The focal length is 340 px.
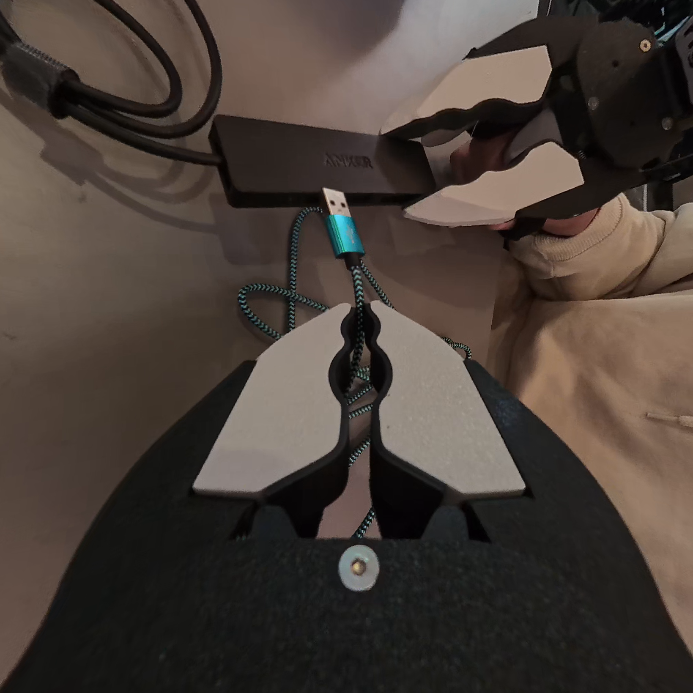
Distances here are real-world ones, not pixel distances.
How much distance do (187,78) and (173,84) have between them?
1.7 cm

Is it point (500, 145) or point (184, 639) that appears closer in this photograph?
point (184, 639)

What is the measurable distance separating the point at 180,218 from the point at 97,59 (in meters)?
0.07

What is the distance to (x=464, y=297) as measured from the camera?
0.26 meters

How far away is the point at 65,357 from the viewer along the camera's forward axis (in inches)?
5.01

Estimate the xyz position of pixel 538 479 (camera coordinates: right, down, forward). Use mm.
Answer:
(37, 25, 64)

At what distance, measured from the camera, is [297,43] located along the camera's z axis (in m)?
0.19

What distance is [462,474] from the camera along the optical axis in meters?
0.07

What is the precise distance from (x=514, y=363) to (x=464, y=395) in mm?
312

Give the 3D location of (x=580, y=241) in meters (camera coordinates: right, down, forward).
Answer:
(0.199, -0.089, 0.271)

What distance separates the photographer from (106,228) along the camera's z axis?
13.5 cm

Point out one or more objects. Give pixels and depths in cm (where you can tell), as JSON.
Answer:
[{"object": "black USB hub", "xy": [318, 164], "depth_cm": 13.9}, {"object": "teal braided USB cable", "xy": [355, 285]}]

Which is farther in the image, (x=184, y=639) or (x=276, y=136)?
(x=276, y=136)

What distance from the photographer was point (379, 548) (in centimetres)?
5.3

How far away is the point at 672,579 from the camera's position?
250 mm

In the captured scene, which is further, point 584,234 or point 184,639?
point 584,234

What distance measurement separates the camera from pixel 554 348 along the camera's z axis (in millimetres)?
332

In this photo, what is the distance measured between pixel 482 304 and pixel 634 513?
0.21 metres
